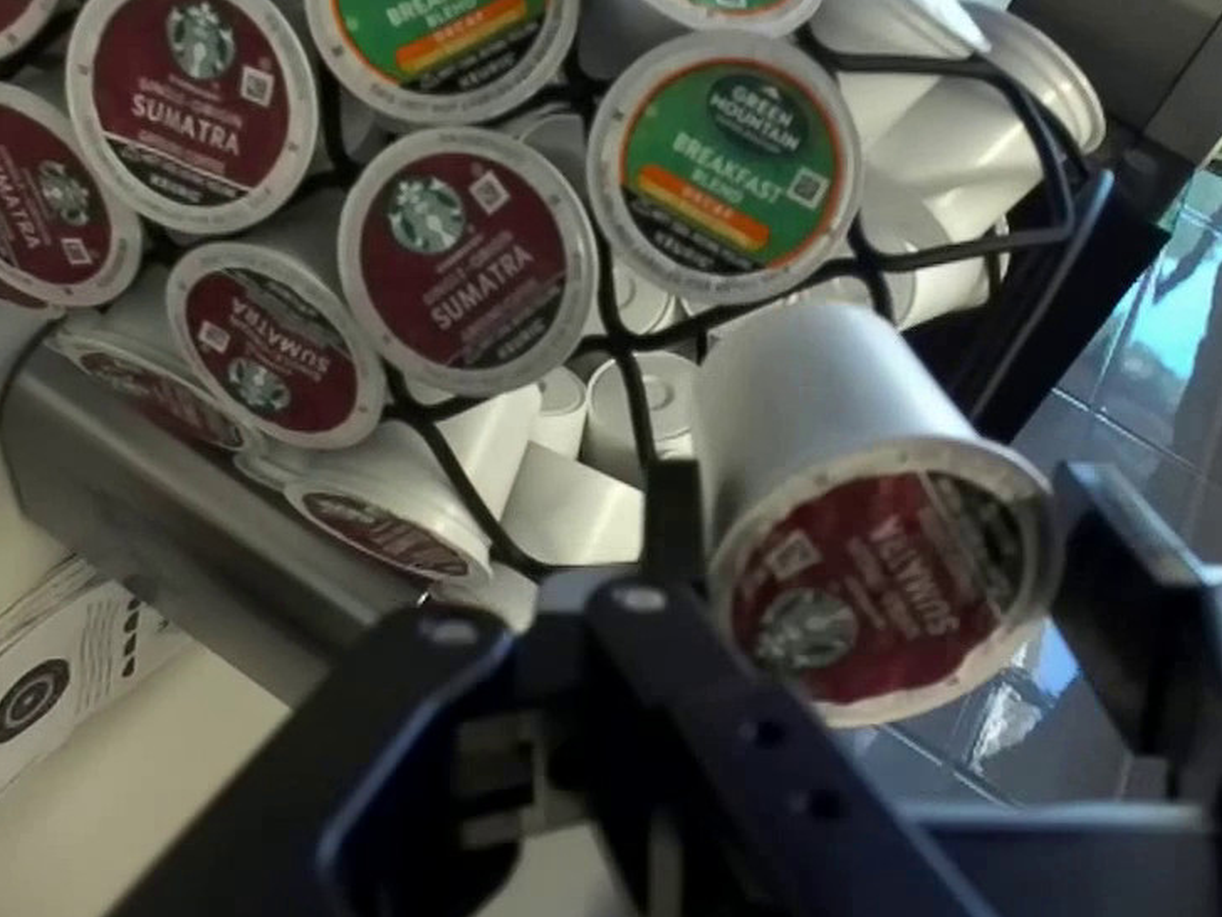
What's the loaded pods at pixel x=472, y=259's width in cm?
4.8 cm.
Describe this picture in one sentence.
A dark gripper holds a coffee pod near a black wire holder filled with more coffee pods.
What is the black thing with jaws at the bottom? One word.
Gripper
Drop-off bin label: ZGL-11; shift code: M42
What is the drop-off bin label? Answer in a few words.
ZGL-11
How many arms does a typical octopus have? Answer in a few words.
Eight arms
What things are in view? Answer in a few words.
Coffee pods, wire holder, gripper, tiles
